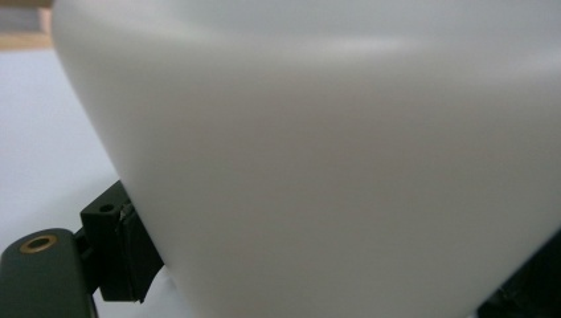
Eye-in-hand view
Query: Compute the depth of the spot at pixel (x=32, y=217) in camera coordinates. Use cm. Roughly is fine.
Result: approximately 17cm
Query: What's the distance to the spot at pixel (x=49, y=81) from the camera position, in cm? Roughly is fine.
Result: approximately 29cm
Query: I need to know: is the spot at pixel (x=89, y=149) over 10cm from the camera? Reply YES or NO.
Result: YES
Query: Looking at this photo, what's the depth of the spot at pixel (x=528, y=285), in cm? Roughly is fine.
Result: approximately 6cm
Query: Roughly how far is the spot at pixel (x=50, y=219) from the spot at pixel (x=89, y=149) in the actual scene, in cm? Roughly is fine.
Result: approximately 7cm
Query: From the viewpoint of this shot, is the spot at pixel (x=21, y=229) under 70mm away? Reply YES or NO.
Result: NO
